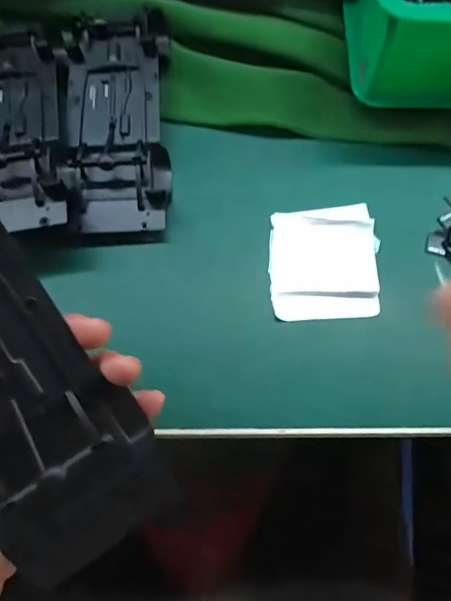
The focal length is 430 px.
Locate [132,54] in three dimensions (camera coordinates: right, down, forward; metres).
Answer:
(-0.071, -0.188, 0.333)

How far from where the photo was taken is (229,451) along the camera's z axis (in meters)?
0.648

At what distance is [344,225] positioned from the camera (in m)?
0.304

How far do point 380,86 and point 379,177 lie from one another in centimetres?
6.3

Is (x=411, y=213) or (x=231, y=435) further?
(x=411, y=213)

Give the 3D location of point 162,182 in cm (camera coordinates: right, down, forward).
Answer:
(-4.6, -8.6, 31.5)

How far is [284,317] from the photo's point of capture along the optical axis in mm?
281

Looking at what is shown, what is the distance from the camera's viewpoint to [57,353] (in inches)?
7.10

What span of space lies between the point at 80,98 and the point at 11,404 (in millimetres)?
240

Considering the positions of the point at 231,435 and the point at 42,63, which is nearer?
the point at 231,435

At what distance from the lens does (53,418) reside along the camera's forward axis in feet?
0.588

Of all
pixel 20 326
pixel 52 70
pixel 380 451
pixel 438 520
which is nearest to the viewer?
pixel 20 326

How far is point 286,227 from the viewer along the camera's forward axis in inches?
11.86

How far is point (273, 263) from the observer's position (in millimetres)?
292

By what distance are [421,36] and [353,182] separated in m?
0.099

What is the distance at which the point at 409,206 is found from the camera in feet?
1.026

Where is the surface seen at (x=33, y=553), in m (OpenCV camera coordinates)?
(-0.083, 0.109, 0.187)

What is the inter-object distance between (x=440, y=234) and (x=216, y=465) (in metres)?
0.471

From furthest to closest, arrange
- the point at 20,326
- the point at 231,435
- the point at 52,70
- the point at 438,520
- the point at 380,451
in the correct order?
1. the point at 438,520
2. the point at 380,451
3. the point at 52,70
4. the point at 231,435
5. the point at 20,326

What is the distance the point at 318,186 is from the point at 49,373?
23.0 cm

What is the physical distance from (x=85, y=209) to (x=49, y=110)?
77 millimetres

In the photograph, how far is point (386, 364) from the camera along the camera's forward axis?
0.997ft

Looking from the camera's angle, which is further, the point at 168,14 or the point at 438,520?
the point at 438,520
